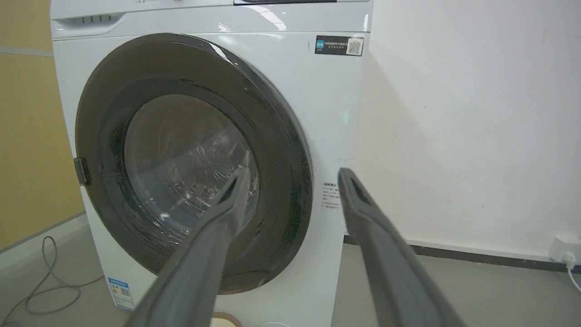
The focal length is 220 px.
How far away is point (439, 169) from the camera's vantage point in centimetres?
82.8

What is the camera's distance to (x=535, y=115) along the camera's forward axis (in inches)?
27.80

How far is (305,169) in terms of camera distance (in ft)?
1.100

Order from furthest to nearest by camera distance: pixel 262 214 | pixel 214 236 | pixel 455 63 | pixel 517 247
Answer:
pixel 517 247
pixel 455 63
pixel 262 214
pixel 214 236

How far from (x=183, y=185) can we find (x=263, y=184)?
234 mm

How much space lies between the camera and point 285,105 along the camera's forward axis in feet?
1.094

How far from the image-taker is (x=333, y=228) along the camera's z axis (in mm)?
396

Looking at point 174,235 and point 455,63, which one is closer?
point 174,235

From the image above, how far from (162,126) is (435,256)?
1104 millimetres

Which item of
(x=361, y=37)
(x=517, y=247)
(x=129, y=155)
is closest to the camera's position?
(x=361, y=37)

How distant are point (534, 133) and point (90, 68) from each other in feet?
4.150

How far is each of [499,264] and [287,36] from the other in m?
1.202

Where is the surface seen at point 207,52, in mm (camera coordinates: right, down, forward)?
(-120, -162, 324)

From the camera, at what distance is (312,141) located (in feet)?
1.170

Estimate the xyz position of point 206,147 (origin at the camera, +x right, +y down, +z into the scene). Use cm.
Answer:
(-16.8, -2.9, 45.6)

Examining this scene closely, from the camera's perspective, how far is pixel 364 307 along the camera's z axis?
700mm

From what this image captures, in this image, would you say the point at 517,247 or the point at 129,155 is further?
the point at 517,247

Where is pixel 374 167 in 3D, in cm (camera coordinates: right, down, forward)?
(33.8, 2.2, 88.0)

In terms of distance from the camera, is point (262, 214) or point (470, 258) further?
point (470, 258)

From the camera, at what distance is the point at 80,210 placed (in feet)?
3.304

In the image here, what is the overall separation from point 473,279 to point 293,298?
2.579 feet

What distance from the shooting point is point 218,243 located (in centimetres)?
7.6

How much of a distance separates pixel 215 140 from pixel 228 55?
172mm
